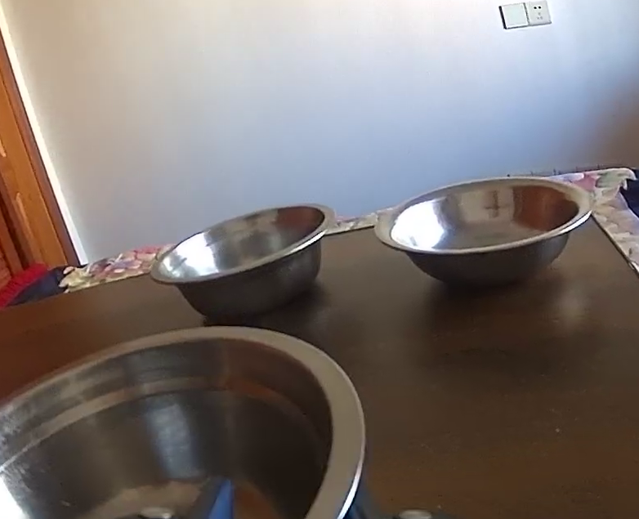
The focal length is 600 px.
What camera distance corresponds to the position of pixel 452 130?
2036mm

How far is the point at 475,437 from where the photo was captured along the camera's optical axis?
0.716 feet

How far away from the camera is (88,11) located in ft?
6.811

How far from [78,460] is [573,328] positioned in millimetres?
227

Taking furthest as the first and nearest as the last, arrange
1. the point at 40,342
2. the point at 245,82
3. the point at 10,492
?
the point at 245,82
the point at 40,342
the point at 10,492

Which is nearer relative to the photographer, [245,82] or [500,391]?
[500,391]

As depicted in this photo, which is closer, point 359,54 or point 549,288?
point 549,288

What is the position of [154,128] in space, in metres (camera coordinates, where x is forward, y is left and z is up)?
(2.212, 0.620, 0.511)

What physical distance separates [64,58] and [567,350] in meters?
2.356

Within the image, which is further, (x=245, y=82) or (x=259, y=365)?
(x=245, y=82)

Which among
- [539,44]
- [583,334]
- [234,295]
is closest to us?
[583,334]

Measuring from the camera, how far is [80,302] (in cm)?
50.9

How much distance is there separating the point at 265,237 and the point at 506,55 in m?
1.770

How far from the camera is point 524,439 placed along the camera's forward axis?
0.690ft

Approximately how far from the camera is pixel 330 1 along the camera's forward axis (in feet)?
6.393

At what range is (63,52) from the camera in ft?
7.050

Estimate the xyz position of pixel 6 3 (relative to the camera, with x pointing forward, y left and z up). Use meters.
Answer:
(2.097, 1.257, 1.107)

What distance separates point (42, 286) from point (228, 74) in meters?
1.099

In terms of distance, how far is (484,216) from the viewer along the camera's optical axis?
372mm

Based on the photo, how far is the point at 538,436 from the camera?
8.20 inches

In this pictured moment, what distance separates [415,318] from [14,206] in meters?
1.314

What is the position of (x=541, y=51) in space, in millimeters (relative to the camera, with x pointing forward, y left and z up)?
(1881, -753, 727)

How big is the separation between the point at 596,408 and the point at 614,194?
1.095 m
